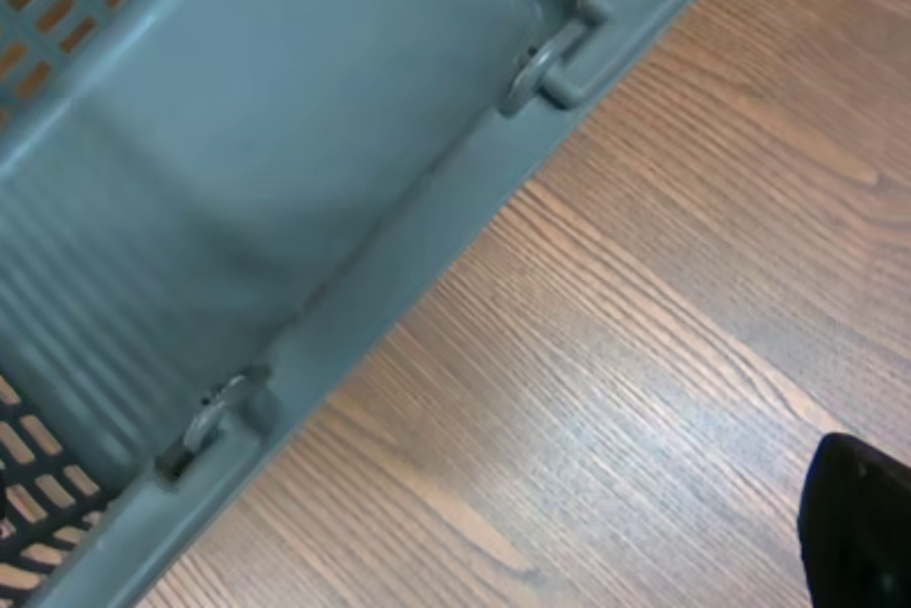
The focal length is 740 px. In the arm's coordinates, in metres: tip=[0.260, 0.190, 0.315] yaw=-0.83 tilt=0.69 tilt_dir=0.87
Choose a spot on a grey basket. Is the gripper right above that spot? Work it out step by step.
Grey basket: at (294, 30)
Spot straight below the gripper: (425, 414)
Offset right in the image ≈ -0.075 m
Offset up in the image ≈ 0.222 m
Image right, in the arm's axes = (cos(yaw), sin(yaw)) = (cos(-0.83), sin(-0.83)) = (0.675, -0.738)
Image up, in the arm's axes = (-sin(yaw), cos(yaw)) = (0.738, 0.675)
Move = offset right × image right + offset up × image up = -0.075 × (0.675, -0.738) + 0.222 × (0.738, 0.675) = (0.113, 0.205) m
New position = tip + move = (0.260, 0.190) + (0.113, 0.205) = (0.373, 0.395) m
Distance to move = √(0.113² + 0.205²) = 0.234 m
Lined up (within 0.02 m)? 0.234 ≥ 0.02, so no
